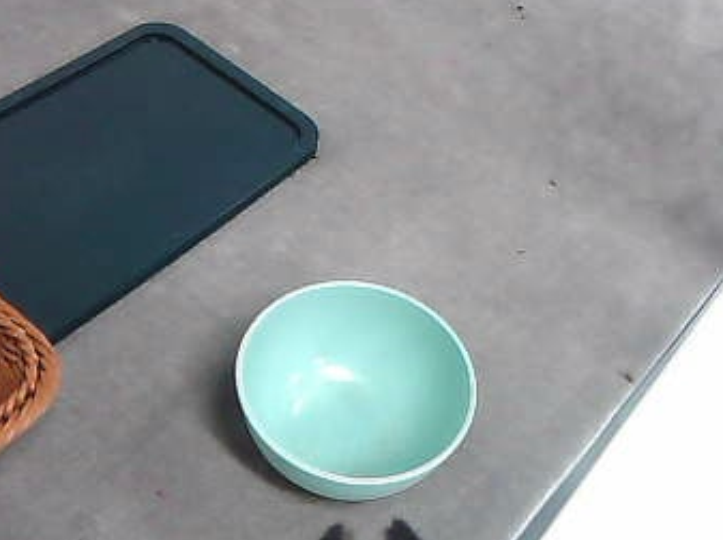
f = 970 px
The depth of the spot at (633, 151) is 71.5 centimeters.
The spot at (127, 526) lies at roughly 46.6 centimeters from the camera.
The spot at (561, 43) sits 78.4 centimeters from the camera.
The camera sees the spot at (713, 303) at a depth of 62.7 centimeters.
